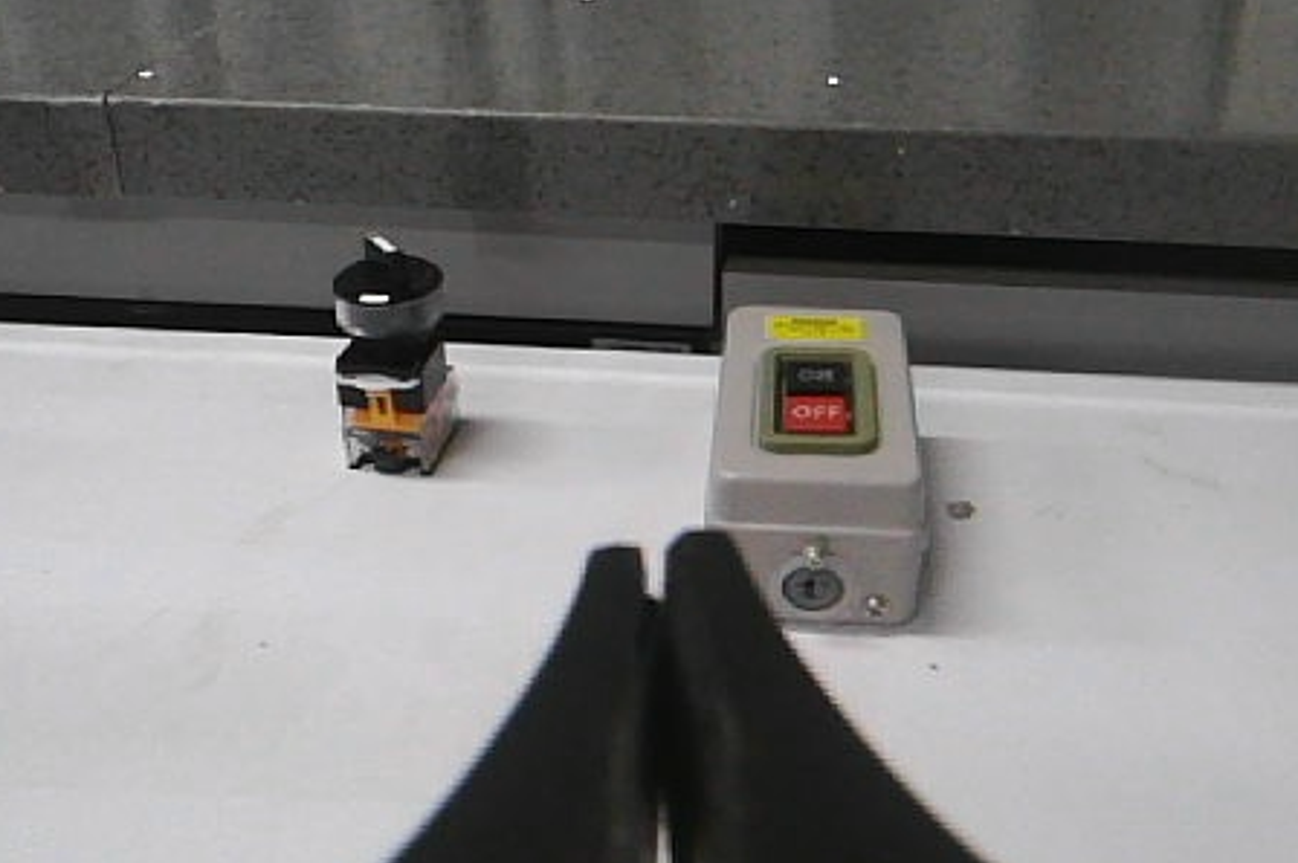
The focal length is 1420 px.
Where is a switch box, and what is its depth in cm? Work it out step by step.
Position in the image: (815, 459)
Edge pixels: (712, 462), (918, 469)
Size in the image = √((918 − 712)² + (469 − 462)²) = 206 px
Actual size ≈ 5.5 cm
Depth = focal length × actual size / size in the image = 1420 × 5.5 / 206 = 37.9 cm
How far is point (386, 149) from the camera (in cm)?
51.4
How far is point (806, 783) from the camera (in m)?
0.077
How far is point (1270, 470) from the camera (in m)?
0.470
